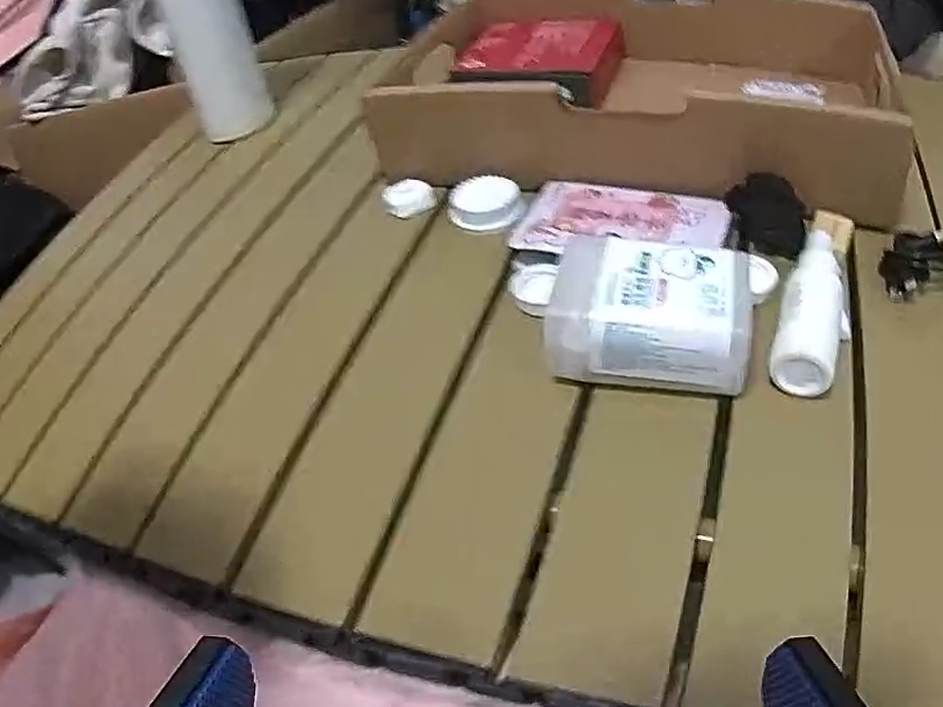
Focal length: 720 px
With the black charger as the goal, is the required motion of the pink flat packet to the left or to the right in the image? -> right
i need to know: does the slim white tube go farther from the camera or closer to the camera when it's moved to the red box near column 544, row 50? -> farther
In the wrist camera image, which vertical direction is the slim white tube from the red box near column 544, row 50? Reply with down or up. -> down
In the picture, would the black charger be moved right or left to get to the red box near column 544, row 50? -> left
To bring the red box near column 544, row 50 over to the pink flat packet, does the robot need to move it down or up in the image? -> down
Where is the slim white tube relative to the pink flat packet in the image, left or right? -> right
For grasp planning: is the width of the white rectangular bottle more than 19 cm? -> no
